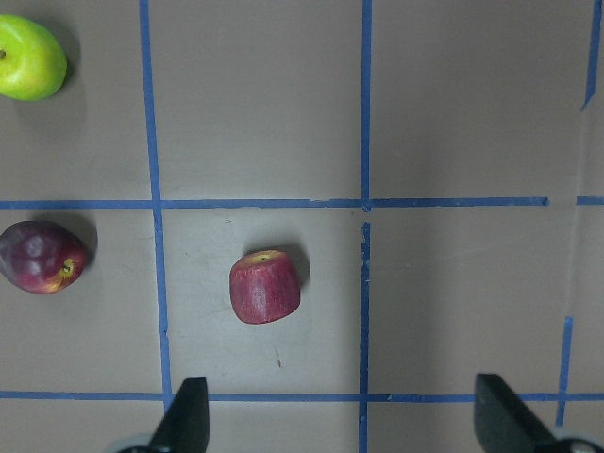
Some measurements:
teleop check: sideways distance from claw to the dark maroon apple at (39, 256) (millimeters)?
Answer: Left by 289 mm.
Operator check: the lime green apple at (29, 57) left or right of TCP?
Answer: Left.
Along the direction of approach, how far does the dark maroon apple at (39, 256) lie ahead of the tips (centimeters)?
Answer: 29.0 cm.
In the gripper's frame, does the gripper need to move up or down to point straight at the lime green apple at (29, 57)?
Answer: Up.
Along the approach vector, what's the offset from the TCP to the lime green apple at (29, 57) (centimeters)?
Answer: 28.4 cm.
